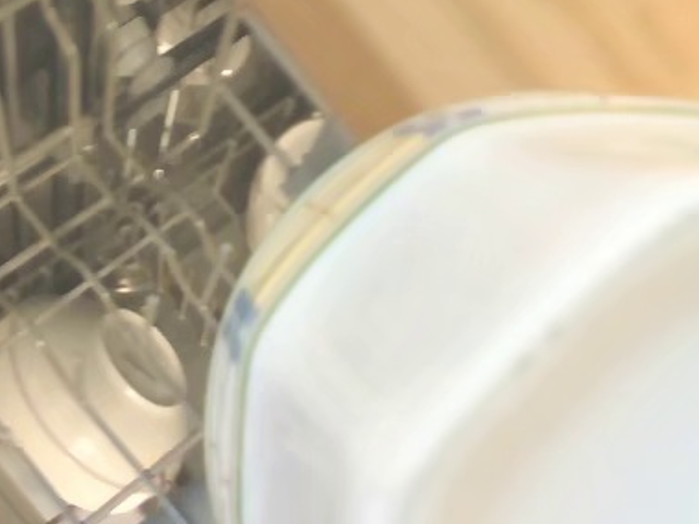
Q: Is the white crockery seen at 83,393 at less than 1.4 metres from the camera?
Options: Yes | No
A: Yes
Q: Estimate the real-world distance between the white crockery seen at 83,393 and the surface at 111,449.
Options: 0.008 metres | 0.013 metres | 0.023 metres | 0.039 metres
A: 0.039 metres
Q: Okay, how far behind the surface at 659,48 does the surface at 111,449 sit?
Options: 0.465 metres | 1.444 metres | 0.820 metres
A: 0.465 metres
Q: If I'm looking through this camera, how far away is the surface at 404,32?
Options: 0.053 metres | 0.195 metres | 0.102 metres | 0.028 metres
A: 0.195 metres
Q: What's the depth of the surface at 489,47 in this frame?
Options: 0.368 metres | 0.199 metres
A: 0.199 metres
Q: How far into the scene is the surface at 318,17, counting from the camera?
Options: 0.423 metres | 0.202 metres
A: 0.202 metres
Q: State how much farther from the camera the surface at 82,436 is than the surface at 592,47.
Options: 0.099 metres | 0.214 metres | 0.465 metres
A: 0.465 metres
